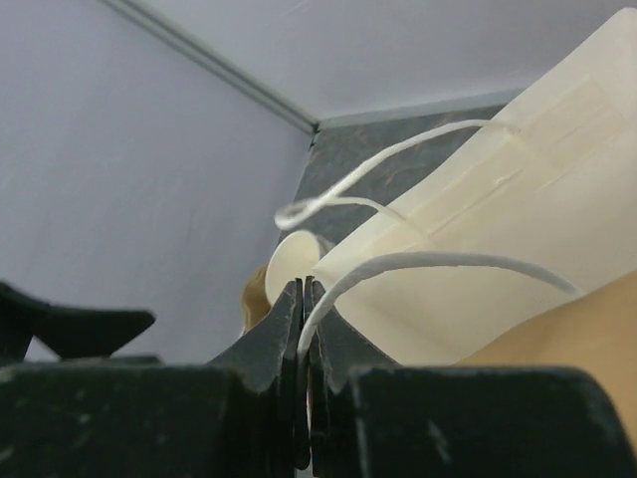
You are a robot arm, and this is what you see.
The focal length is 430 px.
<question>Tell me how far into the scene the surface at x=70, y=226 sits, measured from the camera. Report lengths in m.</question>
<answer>0.702 meters.</answer>
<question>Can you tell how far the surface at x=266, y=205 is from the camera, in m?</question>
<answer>0.916 meters.</answer>
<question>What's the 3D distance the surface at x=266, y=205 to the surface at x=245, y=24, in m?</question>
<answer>0.364 meters.</answer>
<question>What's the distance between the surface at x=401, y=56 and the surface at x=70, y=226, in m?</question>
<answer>0.586 meters.</answer>
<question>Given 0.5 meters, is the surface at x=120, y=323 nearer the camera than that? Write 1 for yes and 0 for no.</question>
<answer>1</answer>
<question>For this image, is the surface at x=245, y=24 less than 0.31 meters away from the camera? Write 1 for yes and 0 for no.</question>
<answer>0</answer>
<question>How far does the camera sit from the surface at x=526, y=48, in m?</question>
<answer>0.493 meters.</answer>
